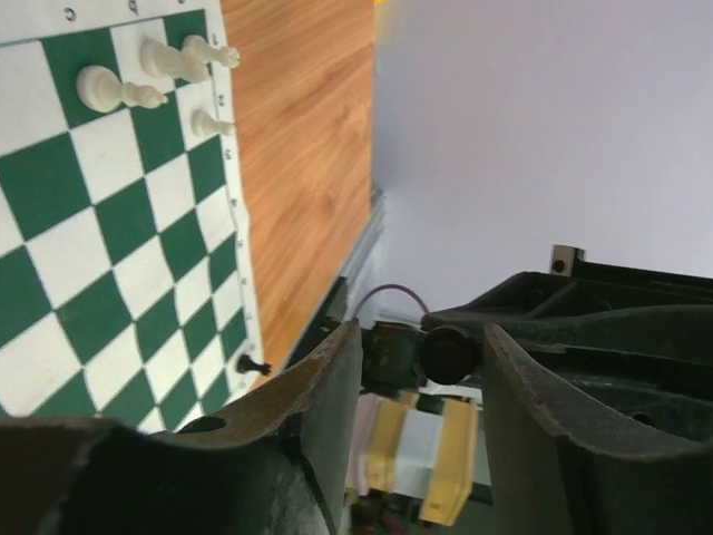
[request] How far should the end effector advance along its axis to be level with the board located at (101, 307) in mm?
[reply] 62
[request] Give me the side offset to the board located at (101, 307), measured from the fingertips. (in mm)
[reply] 168 left
